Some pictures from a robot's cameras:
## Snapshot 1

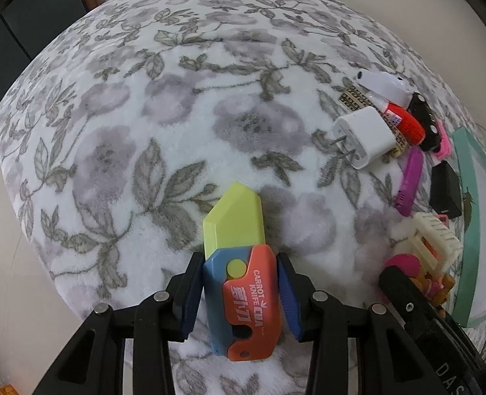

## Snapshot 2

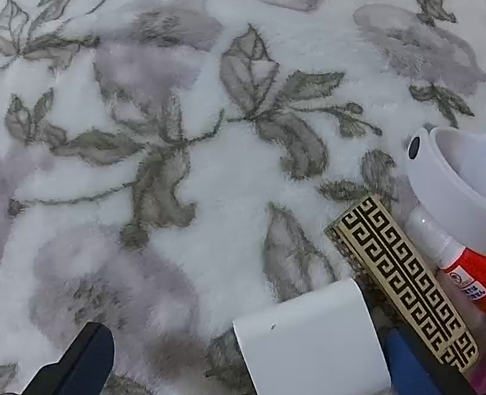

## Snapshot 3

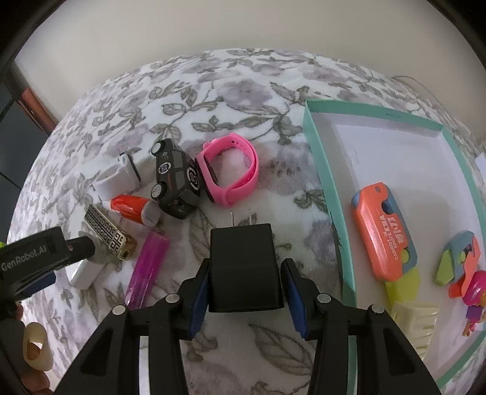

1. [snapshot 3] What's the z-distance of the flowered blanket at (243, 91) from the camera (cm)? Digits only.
19.9
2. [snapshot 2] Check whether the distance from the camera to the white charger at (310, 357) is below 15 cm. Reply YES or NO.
YES
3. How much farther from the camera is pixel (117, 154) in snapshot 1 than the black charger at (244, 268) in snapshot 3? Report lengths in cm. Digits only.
3.6
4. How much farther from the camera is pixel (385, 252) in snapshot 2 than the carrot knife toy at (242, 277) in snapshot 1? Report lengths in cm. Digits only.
2.2
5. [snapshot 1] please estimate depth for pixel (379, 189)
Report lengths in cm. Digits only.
14.6
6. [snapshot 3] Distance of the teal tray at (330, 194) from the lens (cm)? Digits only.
11.7
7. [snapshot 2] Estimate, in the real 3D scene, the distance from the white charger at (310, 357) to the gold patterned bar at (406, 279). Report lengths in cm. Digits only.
4.5
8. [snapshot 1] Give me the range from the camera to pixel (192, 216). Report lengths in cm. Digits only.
12.9
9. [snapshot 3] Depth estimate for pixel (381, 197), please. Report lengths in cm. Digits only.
10.7
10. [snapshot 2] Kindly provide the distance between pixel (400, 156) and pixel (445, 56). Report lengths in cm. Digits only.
7.3
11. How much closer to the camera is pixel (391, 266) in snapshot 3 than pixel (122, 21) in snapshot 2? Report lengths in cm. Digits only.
7.4
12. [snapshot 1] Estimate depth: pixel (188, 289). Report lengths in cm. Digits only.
8.2
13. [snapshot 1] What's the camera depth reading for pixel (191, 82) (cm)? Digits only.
15.7
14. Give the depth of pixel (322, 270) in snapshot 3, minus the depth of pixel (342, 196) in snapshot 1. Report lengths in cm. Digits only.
-2.2
